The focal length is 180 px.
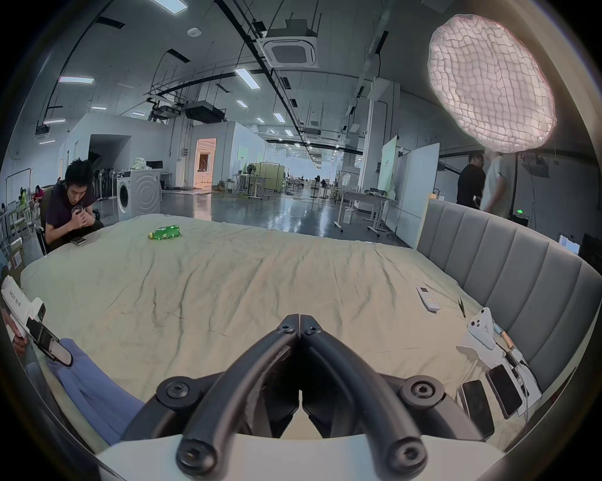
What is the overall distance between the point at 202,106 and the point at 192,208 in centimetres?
417.5

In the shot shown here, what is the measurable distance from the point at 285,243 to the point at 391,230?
3.550m

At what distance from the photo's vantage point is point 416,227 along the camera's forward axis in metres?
2.494

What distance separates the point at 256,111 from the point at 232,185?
3457mm

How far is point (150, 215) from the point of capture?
3.370 feet

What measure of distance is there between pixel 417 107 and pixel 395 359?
7852 millimetres

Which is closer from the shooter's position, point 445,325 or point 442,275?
point 445,325

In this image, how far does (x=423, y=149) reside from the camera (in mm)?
2312

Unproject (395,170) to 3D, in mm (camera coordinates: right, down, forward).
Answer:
(2152, -1603, 3502)

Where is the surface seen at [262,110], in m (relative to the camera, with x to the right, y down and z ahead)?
(-1.622, -5.431, 6.020)

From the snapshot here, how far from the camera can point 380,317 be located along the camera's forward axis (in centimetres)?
41.9

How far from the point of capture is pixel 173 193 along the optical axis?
5118 millimetres

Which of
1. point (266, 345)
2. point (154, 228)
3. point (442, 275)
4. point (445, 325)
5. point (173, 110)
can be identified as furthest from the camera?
point (173, 110)

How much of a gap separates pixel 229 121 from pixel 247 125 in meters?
0.861

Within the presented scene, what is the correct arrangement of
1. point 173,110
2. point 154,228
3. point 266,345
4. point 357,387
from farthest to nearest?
point 173,110, point 154,228, point 266,345, point 357,387

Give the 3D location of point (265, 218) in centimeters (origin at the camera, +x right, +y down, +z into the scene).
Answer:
(-71.8, -45.2, 350.2)

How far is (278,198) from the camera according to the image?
6.025 m

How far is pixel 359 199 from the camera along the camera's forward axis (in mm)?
3094

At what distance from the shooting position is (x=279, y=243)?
0.843 meters

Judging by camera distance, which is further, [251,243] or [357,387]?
[251,243]

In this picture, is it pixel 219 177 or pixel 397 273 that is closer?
pixel 397 273

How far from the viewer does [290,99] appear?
19.295ft

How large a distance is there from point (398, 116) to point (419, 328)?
680.0 cm
